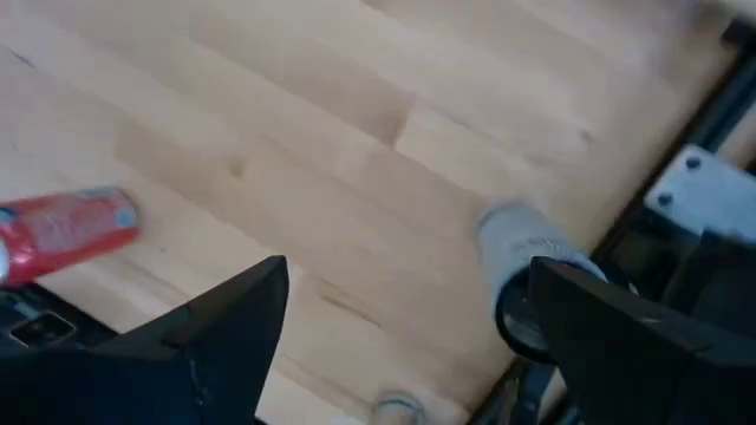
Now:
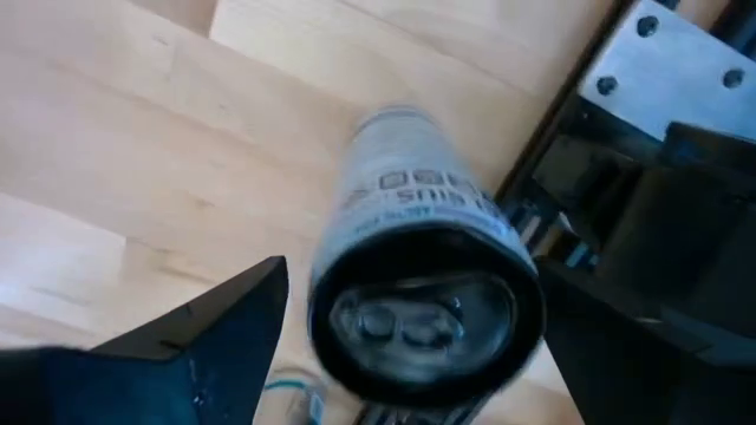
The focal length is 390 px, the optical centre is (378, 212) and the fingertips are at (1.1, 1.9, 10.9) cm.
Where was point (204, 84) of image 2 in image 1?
[384, 176]
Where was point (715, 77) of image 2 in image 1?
[749, 200]
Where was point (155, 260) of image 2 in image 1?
[321, 288]
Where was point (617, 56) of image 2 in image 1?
[672, 181]
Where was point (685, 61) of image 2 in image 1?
[725, 188]
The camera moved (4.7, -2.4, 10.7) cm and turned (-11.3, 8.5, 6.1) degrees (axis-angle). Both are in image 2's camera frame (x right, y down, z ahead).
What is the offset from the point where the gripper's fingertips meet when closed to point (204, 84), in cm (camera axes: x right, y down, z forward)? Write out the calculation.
In image 1: (384, 176)
Lens distortion: small
Without the rotation = (384, 176) rotated by (11.3, -8.5, -6.1) degrees = (317, 98)
Shift in x = 317 − 204 = 113 px
Pixels from centre = 317 − 378 = -61 px
Depth = (focal length × move right − pixels from centre × move ahead) ÷ shift = (390 × 4.7 − (-61) × 10.7) ÷ 113 = (1833 − (-652.7)) ÷ 113 = 2485.7 ÷ 113 = 22.0 cm
Right of the camera = (x − centre x) × depth ÷ focal length = (204 − 378) × 22.0 ÷ 390 = -9.8 cm
Down from the camera = (y − centre y) × depth ÷ focal length = (84 − 212) × 22.0 ÷ 390 = -7.2 cm
Offset = (right, down, depth) − fingertips = (-9.8, -7.2, 22.0) − (1.1, 1.9, 10.9) = (-10.9, -9.1, 11.1) cm
Between the fingers? no
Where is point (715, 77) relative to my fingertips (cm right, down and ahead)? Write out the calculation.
In image 1: (749, 200)
Lens distortion: small
Without the rotation = (749, 200) rotated by (11.3, -8.5, -6.1) degrees = (655, 94)
Shift in x = 655 − 715 = -60 px
Pixels from centre = 655 − 378 = 277 px
Depth = (focal length × move right − pixels from centre × move ahead) ÷ shift = (390 × 4.7 − 277 × 10.7) ÷ (-60) = (1833 − 2963.9) ÷ (-60) = -1130.9 ÷ (-60) = 18.8 cm
Right of the camera ≈ 16.5 cm
Down from the camera ≈ -6.6 cm
Offset = (right, down, depth) − fingertips = (16.5, -6.6, 18.8) − (1.1, 1.9, 10.9) = (15.4, -8.5, 7.9) cm
Between the fingers? no
